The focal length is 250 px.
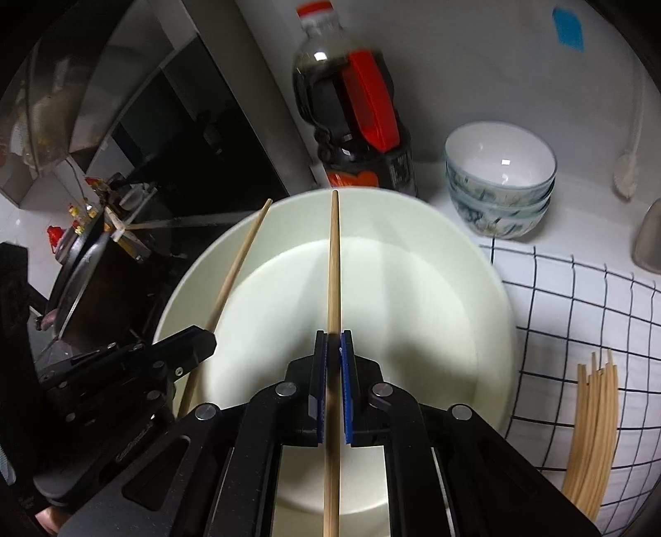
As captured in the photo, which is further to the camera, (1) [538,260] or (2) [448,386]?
(1) [538,260]

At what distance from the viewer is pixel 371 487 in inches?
5.25

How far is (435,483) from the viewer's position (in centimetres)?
4.0

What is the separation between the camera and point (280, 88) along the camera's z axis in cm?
26.8

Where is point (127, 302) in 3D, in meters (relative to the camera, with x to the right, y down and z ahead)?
(-0.281, 0.029, 0.265)

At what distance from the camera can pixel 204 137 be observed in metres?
0.280

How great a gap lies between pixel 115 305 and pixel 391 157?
37.3 cm

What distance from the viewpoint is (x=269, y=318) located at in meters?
0.242

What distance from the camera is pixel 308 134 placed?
32.7 centimetres

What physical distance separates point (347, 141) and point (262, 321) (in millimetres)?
193

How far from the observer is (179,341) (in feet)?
0.433

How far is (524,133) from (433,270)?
0.183 m

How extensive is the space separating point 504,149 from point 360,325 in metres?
0.231

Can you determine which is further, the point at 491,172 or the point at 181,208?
the point at 181,208

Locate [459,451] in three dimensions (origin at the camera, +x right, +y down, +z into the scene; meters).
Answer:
(0.034, 0.045, 0.050)

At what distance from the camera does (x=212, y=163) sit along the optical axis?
32.3 centimetres

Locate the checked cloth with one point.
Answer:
[578, 297]

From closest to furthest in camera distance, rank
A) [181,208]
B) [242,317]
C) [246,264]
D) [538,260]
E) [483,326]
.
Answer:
[483,326] < [538,260] < [242,317] < [246,264] < [181,208]
